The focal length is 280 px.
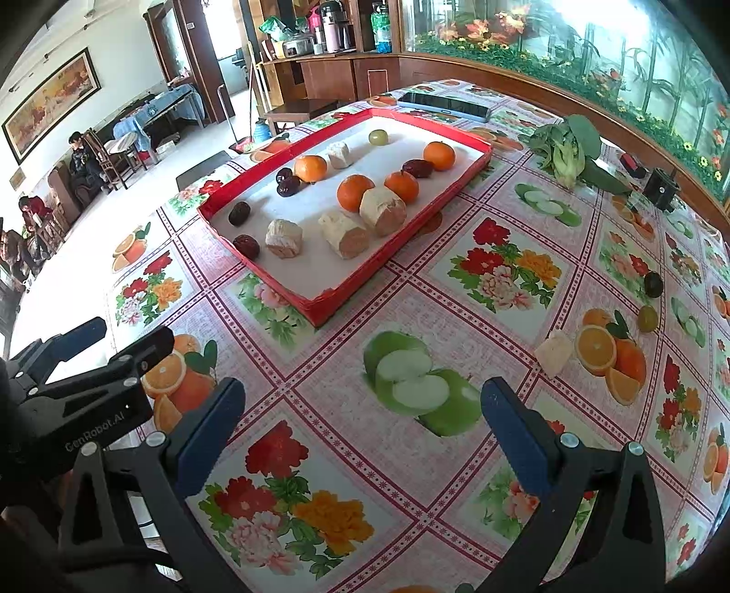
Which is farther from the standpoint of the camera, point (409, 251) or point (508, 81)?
point (508, 81)

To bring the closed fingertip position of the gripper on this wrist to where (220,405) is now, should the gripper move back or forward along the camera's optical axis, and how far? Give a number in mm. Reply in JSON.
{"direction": "back", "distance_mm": 45}

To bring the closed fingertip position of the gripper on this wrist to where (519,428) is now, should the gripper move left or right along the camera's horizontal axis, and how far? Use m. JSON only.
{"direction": "right", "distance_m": 0.049}

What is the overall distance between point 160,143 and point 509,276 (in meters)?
4.239

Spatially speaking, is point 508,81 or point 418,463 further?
point 508,81

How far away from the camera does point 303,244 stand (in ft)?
0.785

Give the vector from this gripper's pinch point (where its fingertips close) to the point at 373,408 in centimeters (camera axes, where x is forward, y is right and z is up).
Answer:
(3.4, 0.6, -2.9)

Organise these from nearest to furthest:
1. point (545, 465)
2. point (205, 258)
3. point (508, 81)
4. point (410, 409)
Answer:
point (545, 465) < point (410, 409) < point (205, 258) < point (508, 81)

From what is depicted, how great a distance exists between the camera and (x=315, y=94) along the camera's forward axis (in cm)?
136.8

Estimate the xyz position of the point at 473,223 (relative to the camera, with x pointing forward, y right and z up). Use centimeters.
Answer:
(24.2, 10.5, 7.2)

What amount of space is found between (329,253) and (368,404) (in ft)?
0.412

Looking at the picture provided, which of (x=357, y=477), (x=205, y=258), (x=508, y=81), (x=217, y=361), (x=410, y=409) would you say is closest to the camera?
(x=357, y=477)

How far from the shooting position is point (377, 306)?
203 millimetres

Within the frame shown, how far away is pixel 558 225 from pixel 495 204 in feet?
0.242

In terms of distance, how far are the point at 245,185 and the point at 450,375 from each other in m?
0.290

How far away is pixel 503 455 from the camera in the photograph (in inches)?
5.39

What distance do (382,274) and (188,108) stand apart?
417.4 centimetres

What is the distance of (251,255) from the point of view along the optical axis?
0.231 meters

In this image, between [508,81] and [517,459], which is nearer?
[517,459]

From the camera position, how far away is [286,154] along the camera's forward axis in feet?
1.005

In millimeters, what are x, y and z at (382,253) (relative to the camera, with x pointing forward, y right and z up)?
(196, 14, 33)

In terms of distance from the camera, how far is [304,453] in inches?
5.84

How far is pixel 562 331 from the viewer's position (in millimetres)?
175

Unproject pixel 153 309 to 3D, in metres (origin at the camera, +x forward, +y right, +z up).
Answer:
(0.216, -0.201, -0.008)

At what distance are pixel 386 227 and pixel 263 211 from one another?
0.137 meters

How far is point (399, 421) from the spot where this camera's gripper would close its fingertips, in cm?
5.1

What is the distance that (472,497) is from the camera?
125 mm
